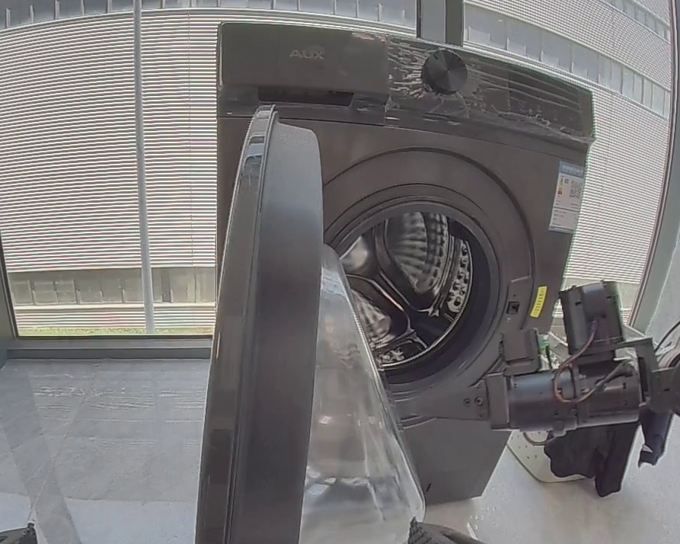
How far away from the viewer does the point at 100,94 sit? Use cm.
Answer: 102.6 cm.
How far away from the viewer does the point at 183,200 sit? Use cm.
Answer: 119.3 cm.
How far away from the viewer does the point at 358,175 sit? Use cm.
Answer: 54.5 cm.
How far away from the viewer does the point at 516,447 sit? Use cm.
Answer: 100.6 cm.
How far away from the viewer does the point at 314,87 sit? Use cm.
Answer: 48.4 cm.
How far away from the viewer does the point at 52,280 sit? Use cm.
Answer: 111.7 cm.
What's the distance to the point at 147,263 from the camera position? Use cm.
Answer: 120.8 cm.
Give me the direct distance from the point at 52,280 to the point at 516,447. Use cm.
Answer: 153.3 cm.
